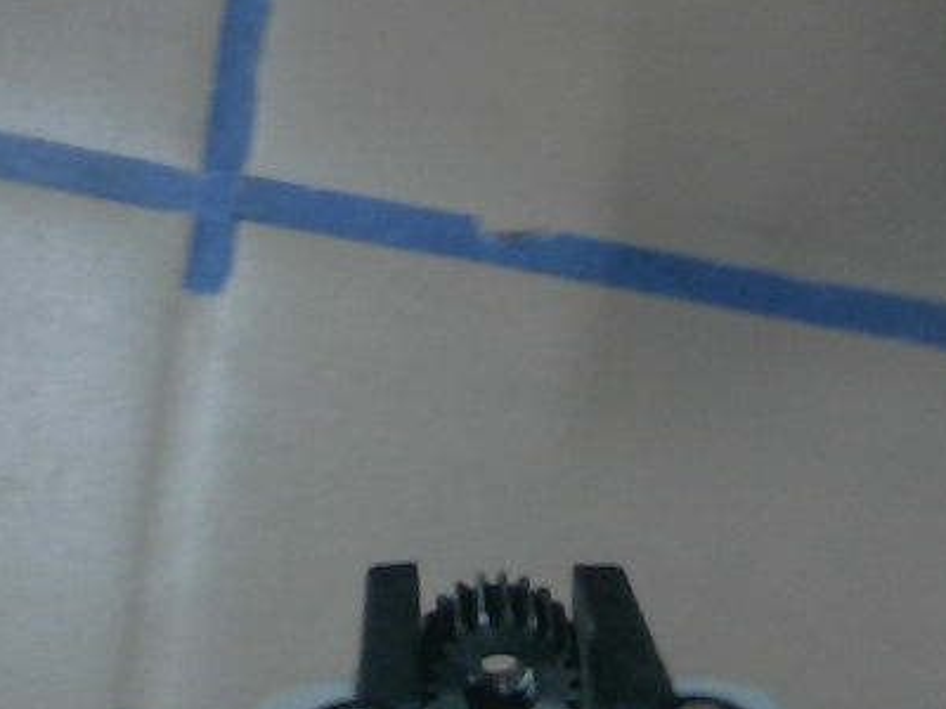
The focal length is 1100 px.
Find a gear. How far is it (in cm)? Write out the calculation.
Position in the image: (500, 658)
Endpoints: (427, 670), (573, 654)
Size in the image = sqrt((573 - 427)^2 + (670 - 654)^2) = 147 px
Physical size ≈ 1.8 cm
Distance from the camera = focal length * physical size / size in the image = 1100 * 1.8 / 147 = 13.5 cm
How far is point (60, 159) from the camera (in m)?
0.232
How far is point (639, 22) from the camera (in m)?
0.226
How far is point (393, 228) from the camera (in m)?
0.234
